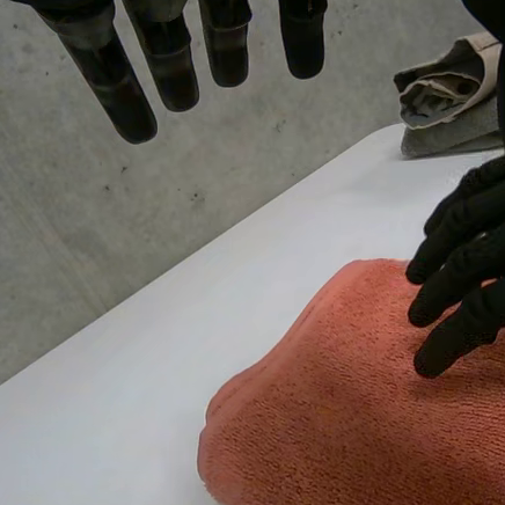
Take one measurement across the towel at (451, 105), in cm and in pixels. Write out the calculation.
Real span ≈ 12.6 cm
Edges: (446, 54), (457, 152)
Span in the image = sqrt((457 - 446)^2 + (152 - 54)^2) = 99 px
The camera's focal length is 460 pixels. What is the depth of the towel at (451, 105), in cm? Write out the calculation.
Distance from the camera = focal length * real span / span in the image = 460 * 12.6 / 99 = 58.5 cm
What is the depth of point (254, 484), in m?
0.214
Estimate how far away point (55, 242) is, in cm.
61.8
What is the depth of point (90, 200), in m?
0.643
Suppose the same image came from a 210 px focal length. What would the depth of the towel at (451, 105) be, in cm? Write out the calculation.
Distance from the camera = focal length * real span / span in the image = 210 * 12.6 / 99 = 26.7 cm
